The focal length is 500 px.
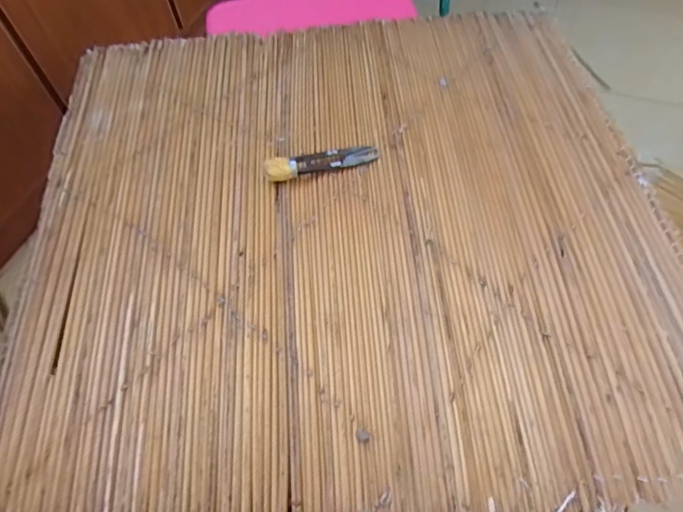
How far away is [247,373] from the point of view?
1.149 ft

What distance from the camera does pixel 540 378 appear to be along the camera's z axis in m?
0.32

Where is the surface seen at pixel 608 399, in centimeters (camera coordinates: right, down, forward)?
(16.6, 8.9, 30.9)

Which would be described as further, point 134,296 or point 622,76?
point 622,76

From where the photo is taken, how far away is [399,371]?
1.107ft

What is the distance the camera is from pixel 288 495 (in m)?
0.31

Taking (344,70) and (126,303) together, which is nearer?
(126,303)

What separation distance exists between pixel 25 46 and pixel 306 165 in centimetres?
69.9

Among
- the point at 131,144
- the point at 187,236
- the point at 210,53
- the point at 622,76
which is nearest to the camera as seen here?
the point at 187,236

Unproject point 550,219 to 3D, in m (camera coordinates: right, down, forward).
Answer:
(0.163, -0.028, 0.388)

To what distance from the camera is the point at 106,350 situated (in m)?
0.38

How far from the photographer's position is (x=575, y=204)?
0.40m

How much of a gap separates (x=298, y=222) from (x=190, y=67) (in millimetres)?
256

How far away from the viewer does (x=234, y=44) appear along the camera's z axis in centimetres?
56.2

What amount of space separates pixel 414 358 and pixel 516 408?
0.07 metres

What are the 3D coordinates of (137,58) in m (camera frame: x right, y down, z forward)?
(-0.230, -0.222, 0.561)

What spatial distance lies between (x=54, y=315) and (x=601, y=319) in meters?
0.41

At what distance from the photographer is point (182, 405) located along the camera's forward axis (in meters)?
0.34

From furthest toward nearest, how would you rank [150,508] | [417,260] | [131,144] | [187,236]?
1. [131,144]
2. [187,236]
3. [417,260]
4. [150,508]

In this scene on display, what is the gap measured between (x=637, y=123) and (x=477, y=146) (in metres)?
0.91

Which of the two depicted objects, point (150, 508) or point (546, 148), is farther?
point (546, 148)

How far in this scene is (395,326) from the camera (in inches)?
13.99

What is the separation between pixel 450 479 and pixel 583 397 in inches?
3.90
